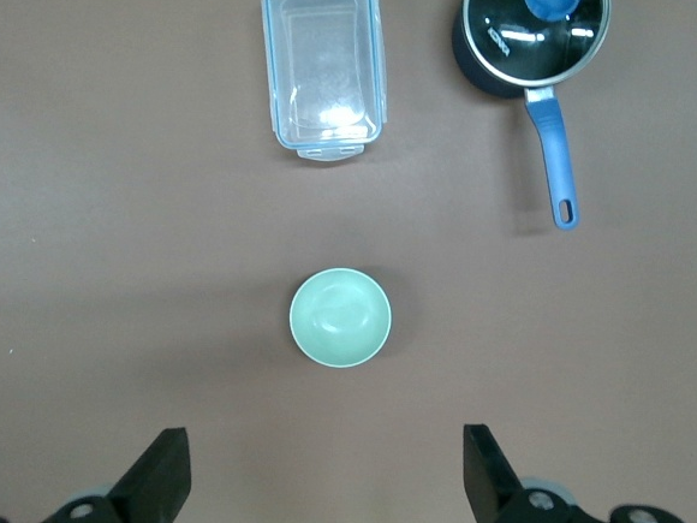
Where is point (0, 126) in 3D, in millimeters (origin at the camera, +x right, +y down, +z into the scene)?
(-472, -183, 636)

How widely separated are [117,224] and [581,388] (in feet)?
2.31

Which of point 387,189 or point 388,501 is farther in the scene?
point 388,501

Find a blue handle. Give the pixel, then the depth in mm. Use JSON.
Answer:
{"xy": [552, 146], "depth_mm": 544}

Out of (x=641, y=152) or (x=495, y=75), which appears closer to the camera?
(x=495, y=75)

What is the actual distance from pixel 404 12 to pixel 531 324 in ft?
1.51

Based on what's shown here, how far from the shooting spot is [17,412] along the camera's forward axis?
68.4 cm

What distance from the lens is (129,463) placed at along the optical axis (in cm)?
69.2

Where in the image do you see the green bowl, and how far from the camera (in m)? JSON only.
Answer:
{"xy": [340, 318], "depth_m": 0.657}

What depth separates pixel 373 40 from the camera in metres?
0.56

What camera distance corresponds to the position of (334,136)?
1.875 ft

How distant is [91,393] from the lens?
0.68 meters

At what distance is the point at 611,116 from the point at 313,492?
686mm

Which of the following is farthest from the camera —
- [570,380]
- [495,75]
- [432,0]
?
[570,380]

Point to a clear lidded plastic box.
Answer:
[323, 65]

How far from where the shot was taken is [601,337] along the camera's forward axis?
2.163 ft

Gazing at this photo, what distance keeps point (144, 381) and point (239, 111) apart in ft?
1.34

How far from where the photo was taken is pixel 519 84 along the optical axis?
544 mm

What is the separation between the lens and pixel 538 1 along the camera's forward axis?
485 millimetres

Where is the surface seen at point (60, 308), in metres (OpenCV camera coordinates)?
(-0.410, 0.067, 0.666)
